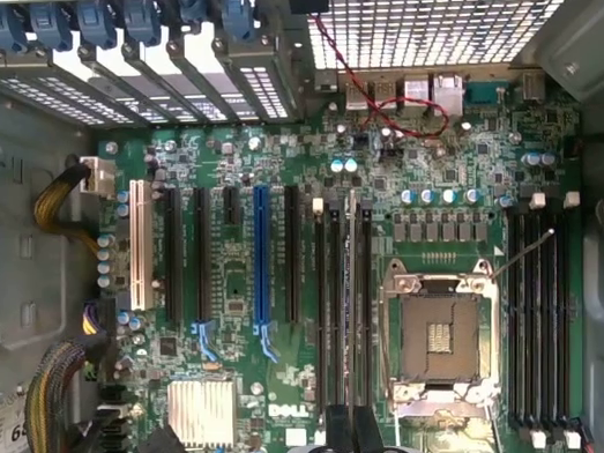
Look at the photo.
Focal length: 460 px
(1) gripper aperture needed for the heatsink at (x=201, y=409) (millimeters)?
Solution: ~46 millimeters
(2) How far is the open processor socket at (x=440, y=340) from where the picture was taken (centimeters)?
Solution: ~29.8 centimeters
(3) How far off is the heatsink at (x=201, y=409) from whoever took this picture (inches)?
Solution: ~11.9 inches
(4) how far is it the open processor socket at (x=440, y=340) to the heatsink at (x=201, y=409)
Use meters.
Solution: ~0.165 meters
